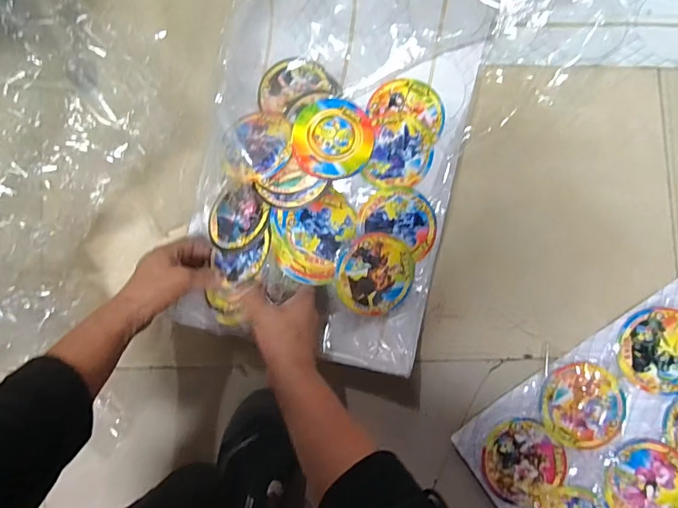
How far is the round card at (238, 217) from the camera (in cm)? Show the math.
Edge pixels: (236, 184), (236, 251)
True size ~ 8.1 cm
Size in pixels = 251 - 184 = 67 px
Focal length ~ 450 px
Distance = focal length * true size / size in pixels = 450 * 8.1 / 67 = 54.4 cm
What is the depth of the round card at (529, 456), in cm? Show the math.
Edge pixels: (522, 417), (522, 507)
True size ~ 10.4 cm
Size in pixels = 507 - 417 = 90 px
Distance = focal length * true size / size in pixels = 450 * 10.4 / 90 = 52.0 cm
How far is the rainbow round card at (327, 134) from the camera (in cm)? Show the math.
Edge pixels: (332, 96), (332, 181)
True size ~ 10.2 cm
Size in pixels = 181 - 96 = 85 px
Distance = focal length * true size / size in pixels = 450 * 10.2 / 85 = 54.0 cm
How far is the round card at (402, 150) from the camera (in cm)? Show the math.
Edge pixels: (399, 113), (399, 187)
True size ~ 9.0 cm
Size in pixels = 187 - 113 = 74 px
Distance = focal length * true size / size in pixels = 450 * 9.0 / 74 = 54.7 cm
